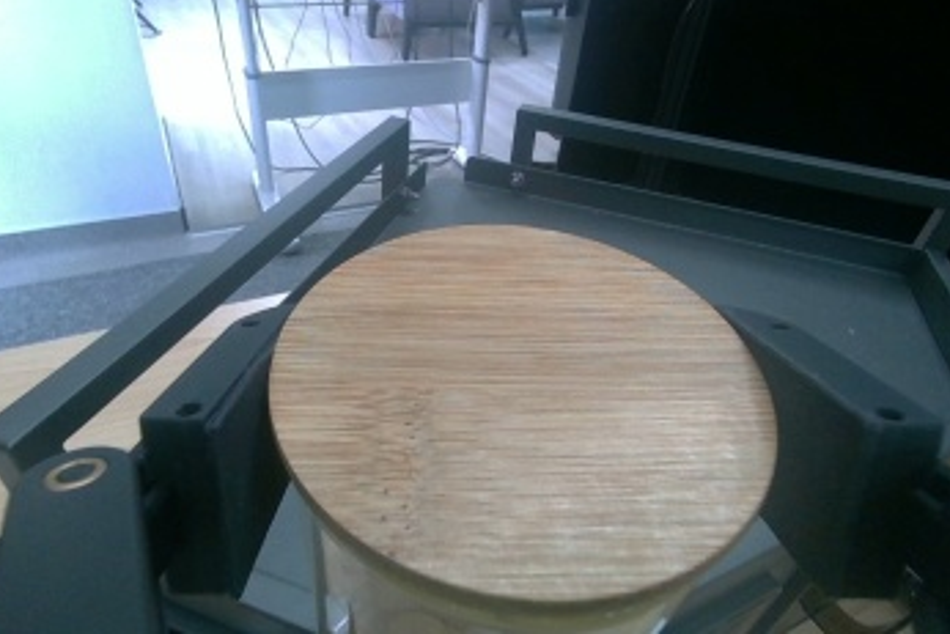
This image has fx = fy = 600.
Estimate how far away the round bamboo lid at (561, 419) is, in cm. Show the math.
Actual span ≈ 6.3 cm
Endpoints: (273, 372), (772, 455)
Apparent span = √((772 − 273)² + (455 − 372)²) = 506 px
Depth = focal length × actual span ÷ apparent span = 600 × 6.3 ÷ 506 = 7.5 cm
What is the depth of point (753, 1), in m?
1.08
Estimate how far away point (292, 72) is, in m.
1.90
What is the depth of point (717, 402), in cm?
7.7
